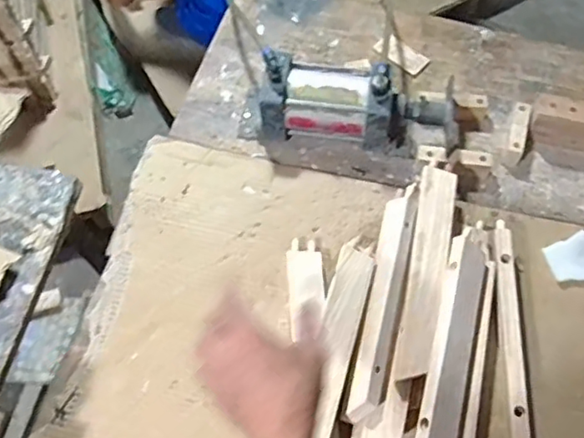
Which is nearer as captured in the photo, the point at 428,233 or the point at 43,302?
the point at 428,233

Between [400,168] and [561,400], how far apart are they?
1.273ft

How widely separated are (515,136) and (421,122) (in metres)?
0.138

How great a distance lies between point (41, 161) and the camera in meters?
1.685

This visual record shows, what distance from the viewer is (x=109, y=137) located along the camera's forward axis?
196.6 cm

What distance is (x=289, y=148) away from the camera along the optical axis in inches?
35.98

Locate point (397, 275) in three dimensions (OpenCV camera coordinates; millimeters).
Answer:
(133, 71, 750)

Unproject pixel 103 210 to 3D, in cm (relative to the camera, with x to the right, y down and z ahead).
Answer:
(-48.5, -2.1, 158.7)

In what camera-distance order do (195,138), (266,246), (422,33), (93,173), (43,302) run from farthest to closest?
(93,173), (43,302), (422,33), (195,138), (266,246)

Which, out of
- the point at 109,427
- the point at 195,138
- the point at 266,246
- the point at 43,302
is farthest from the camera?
the point at 43,302

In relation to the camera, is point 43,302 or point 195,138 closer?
point 195,138

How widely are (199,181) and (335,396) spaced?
0.375 meters

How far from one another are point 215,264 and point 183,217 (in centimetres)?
8.7

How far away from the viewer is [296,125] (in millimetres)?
890

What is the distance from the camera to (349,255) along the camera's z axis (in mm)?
767

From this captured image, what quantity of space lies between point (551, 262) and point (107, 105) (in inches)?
58.46

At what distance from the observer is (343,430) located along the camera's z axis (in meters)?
0.692

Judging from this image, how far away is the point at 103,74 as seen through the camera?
6.506 feet

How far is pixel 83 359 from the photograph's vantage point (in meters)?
0.771

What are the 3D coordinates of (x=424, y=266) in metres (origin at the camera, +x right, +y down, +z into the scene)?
(0.166, 0.060, 0.743)

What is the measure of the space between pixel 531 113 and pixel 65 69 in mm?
1479

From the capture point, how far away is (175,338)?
30.55 inches

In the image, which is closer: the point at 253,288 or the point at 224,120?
the point at 253,288
